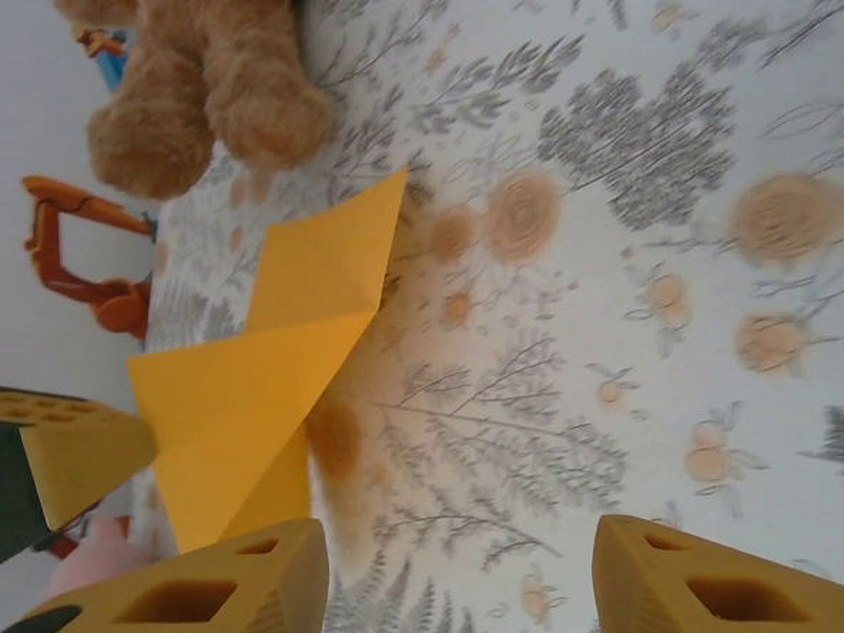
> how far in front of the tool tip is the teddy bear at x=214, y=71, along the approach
It's 297mm.
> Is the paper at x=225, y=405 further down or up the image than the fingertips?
The paper at x=225, y=405 is further up in the image.
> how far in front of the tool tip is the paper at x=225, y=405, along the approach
It's 119mm.
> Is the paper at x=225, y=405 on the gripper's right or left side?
Left, as far as I can tell.
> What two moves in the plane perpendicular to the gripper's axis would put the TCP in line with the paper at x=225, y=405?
Shift 92mm left and 49mm down.
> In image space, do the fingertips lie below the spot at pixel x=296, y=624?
No.
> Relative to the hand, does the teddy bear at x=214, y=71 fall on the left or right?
From what I can see, left.
